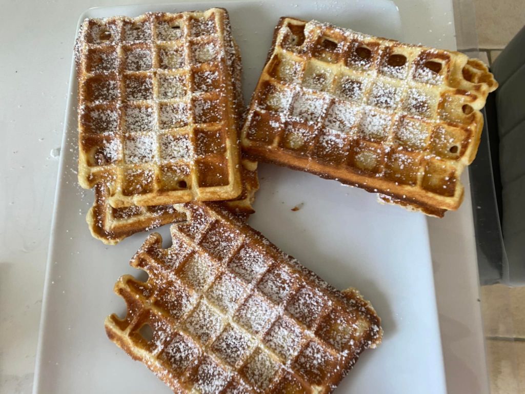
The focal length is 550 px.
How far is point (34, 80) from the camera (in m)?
0.484
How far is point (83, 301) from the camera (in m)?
0.404
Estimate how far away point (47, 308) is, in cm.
40.0
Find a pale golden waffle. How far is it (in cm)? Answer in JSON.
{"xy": [369, 112], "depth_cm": 38.6}
